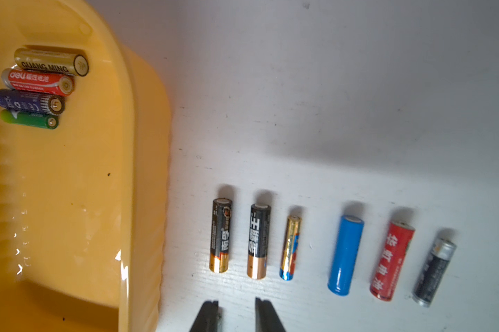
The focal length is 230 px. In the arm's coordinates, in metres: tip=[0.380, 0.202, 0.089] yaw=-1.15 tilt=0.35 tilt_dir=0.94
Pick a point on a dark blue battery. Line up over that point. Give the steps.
Dark blue battery: pixel (349, 234)
Spot straight below the gripper: (250, 244)
Error right in the picture ≈ 0.062 m
Error up in the picture ≈ 0.012 m
Picture right, in the arm's axes = (cos(yaw), sin(yaw)) = (cos(-1.15), sin(-1.15)) = (0.408, -0.913)
Picture up, in the arm's axes = (-sin(yaw), cos(yaw)) = (0.913, 0.408)
Move = error right * picture right + error up * picture up = 0.062 * (0.408, -0.913) + 0.012 * (0.913, 0.408) = (0.036, -0.052) m
Target = tip + move = (0.380, 0.202) + (0.036, -0.052) = (0.416, 0.150) m
Distance to move = sqrt(0.036^2 + (-0.052)^2) = 0.063 m
Lined up before the move (within 0.02 m)? 0.063 >= 0.02, so no
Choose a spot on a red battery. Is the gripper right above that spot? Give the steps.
Red battery: pixel (401, 232)
Spot straight below the gripper: (250, 244)
Error right in the picture ≈ 0.090 m
Error up in the picture ≈ 0.016 m
Picture right, in the arm's axes = (cos(yaw), sin(yaw)) = (cos(-1.15), sin(-1.15)) = (0.408, -0.913)
Picture up, in the arm's axes = (-sin(yaw), cos(yaw)) = (0.913, 0.408)
Move = error right * picture right + error up * picture up = 0.090 * (0.408, -0.913) + 0.016 * (0.913, 0.408) = (0.051, -0.076) m
Target = tip + move = (0.380, 0.202) + (0.051, -0.076) = (0.431, 0.126) m
Distance to move = sqrt(0.051^2 + (-0.076)^2) = 0.092 m
Lined up (within 0.02 m)? 0.092 >= 0.02, so no
